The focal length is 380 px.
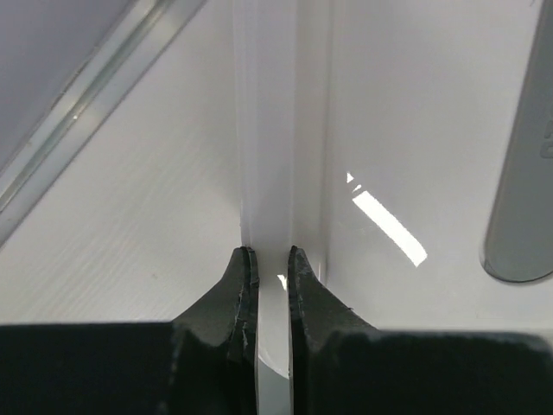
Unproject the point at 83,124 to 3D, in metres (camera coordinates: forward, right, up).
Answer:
(0.258, -0.135, 0.058)

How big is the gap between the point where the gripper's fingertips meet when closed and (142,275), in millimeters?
166

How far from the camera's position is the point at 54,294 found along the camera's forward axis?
11.20 inches

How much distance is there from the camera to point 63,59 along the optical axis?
249 millimetres

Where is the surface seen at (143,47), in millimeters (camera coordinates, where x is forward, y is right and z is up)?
(234, -84, 101)

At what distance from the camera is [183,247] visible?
27.2cm

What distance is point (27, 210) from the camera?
0.274 metres

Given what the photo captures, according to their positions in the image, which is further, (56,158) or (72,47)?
(56,158)

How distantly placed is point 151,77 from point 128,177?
0.069 metres

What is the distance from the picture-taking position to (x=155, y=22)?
22.9 centimetres

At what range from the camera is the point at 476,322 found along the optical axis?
226 mm

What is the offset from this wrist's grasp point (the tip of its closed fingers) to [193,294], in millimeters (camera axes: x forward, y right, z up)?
(134, -61, -47)

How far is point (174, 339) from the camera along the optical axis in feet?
0.107

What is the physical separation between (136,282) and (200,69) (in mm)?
161

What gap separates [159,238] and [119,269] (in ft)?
0.134

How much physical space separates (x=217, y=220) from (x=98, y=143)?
94 millimetres

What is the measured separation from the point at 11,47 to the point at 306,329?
27.4 cm

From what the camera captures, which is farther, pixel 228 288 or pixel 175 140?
pixel 175 140

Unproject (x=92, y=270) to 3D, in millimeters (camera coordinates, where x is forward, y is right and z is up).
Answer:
(278, -139, -47)

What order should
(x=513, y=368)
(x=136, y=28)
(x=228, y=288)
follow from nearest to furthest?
(x=513, y=368) < (x=228, y=288) < (x=136, y=28)

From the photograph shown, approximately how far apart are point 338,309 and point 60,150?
10.07 inches

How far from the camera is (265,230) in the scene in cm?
13.1

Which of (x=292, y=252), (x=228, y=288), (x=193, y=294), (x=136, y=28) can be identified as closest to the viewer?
(x=228, y=288)

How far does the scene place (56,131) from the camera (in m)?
0.268

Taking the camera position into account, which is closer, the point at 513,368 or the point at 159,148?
the point at 513,368

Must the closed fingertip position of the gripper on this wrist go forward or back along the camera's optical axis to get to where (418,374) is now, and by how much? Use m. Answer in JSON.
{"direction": "back", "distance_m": 0.119}

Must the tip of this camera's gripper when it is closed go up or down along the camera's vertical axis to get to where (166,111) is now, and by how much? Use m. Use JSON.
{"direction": "up", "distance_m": 0.081}
